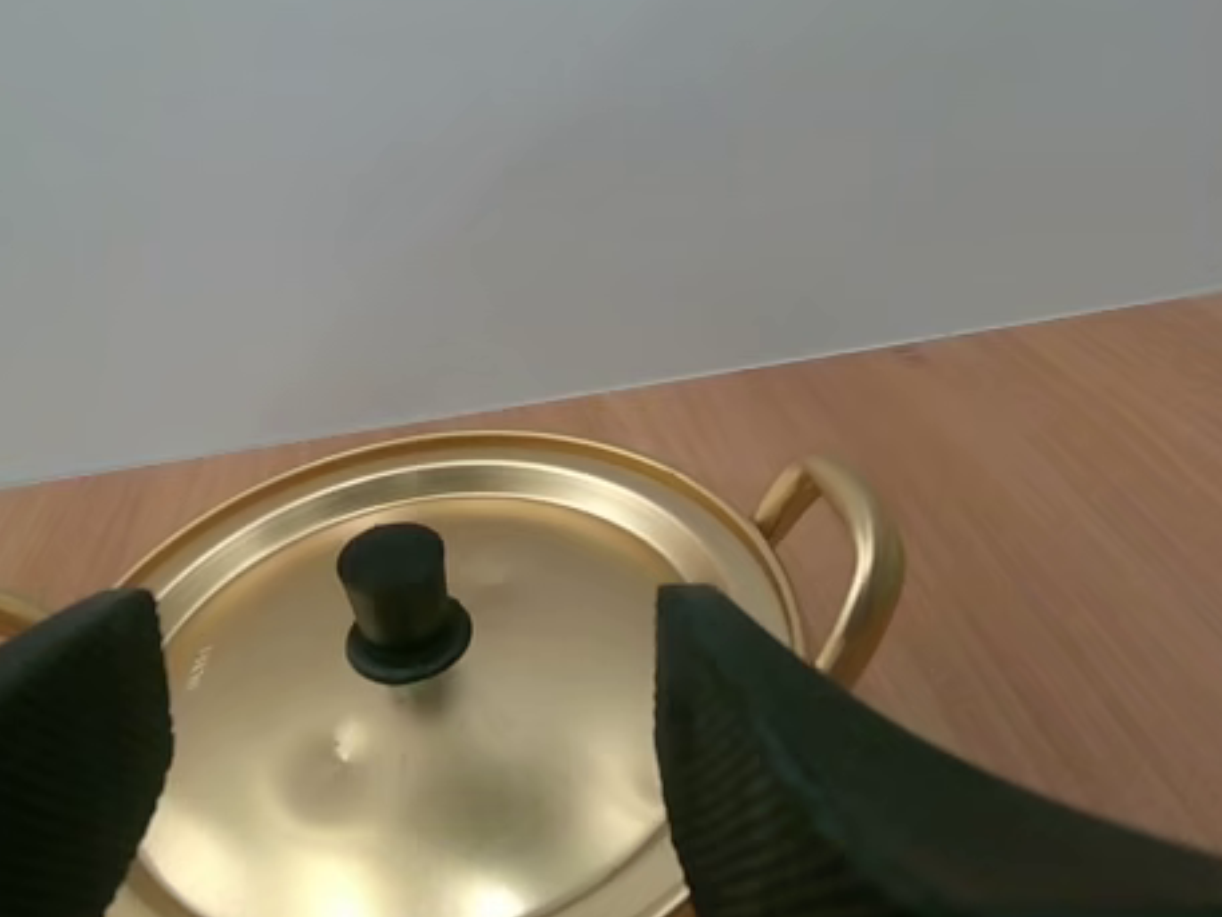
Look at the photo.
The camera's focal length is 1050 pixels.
Question: For a person standing where the camera is and facing the same way, which hand, right or left, is nearer to the lid knob?
Options: left | right
Answer: left

Question: Hooking the lid knob and towing it rightward across the picture would take it which way, toward the centre or away from the centre?
Options: away from the centre | toward the centre
Answer: toward the centre

